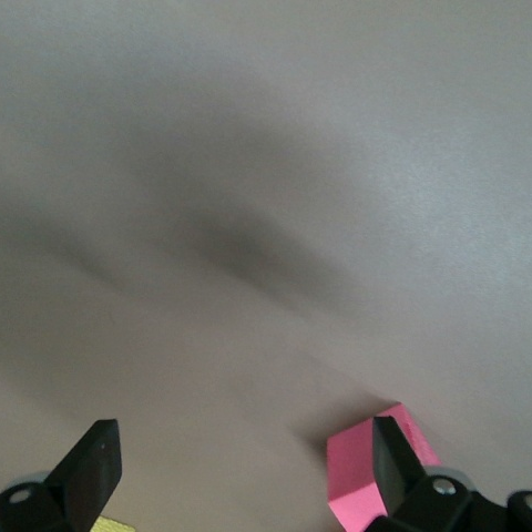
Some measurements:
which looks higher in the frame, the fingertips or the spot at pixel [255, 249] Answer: the spot at pixel [255, 249]
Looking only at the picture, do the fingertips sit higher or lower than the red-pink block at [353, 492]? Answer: higher
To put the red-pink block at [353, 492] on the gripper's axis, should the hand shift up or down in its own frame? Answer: down
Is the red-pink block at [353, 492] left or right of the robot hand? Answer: right
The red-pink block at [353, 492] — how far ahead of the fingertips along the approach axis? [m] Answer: 0.069 m
